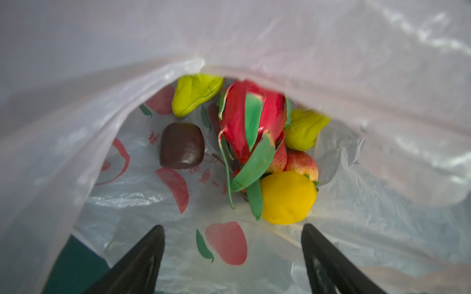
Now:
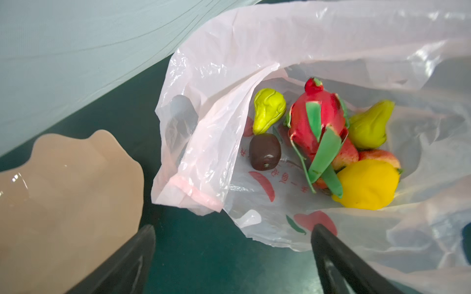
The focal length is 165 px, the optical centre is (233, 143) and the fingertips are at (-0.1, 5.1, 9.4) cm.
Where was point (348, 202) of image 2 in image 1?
[266, 217]
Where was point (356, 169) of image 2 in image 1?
[280, 183]
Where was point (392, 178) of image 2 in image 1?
[310, 200]
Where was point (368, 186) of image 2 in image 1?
[287, 207]
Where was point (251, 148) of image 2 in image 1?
[164, 138]
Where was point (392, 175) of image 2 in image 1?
[311, 196]
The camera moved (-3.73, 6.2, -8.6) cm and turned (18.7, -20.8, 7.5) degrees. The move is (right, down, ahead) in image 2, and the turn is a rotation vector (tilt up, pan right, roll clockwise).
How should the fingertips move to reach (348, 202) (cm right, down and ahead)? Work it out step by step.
Match in image 1: (266, 217)
Lens distortion: small
Without the rotation = (266, 217) rotated by (-18.7, 20.8, -7.5) degrees = (377, 310)
Shift in y = 310 - 202 = 108 px
Pixels from centre = 310 - 143 = 167 px
Depth = (focal length × move down - pixels from centre × move ahead) / shift = (165 × 6.2 - 167 × (-8.6)) / 108 = (1023 - (-1436.2)) / 108 = 2459.2 / 108 = 22.8 cm
Right of the camera ≈ 16.0 cm
Down from the camera ≈ 7.6 cm
Offset = (right, down, depth) - fingertips = (16.0, 7.6, 22.8) - (-0.1, 5.1, 9.4) = (16.1, 2.5, 13.4) cm
Is that point where the fingertips would close? no
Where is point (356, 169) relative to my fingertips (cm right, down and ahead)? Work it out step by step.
Match in image 1: (280, 183)
Lens distortion: small
Without the rotation = (280, 183) rotated by (-18.7, 20.8, -7.5) degrees = (384, 251)
Shift in y = 251 - 169 = 82 px
Pixels from centre = 251 - 143 = 108 px
Depth = (focal length × move down - pixels from centre × move ahead) / shift = (165 × 6.2 - 108 × (-8.6)) / 82 = (1023 - (-928.8)) / 82 = 1951.8 / 82 = 23.8 cm
Right of the camera ≈ 17.7 cm
Down from the camera ≈ 3.5 cm
Offset = (right, down, depth) - fingertips = (17.7, 3.5, 23.8) - (-0.1, 5.1, 9.4) = (17.8, -1.6, 14.4) cm
Is that point where the fingertips would close? no
